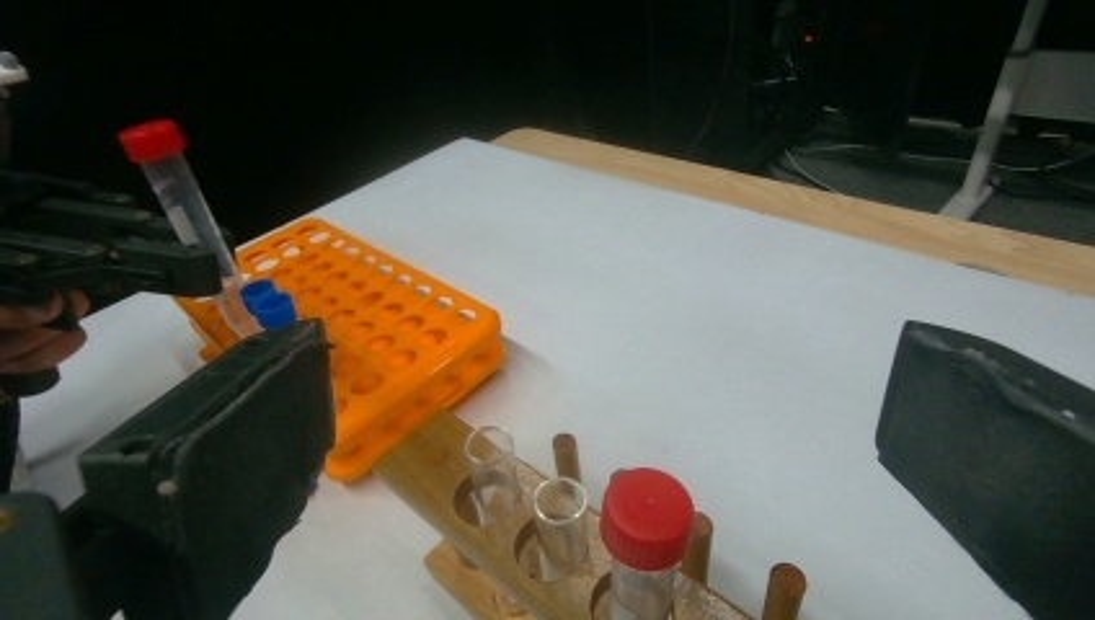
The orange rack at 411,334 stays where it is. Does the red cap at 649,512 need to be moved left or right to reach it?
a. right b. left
b
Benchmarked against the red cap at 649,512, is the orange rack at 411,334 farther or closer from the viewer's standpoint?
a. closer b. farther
b
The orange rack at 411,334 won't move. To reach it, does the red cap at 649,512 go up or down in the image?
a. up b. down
a
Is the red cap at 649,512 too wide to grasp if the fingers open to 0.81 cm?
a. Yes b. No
a
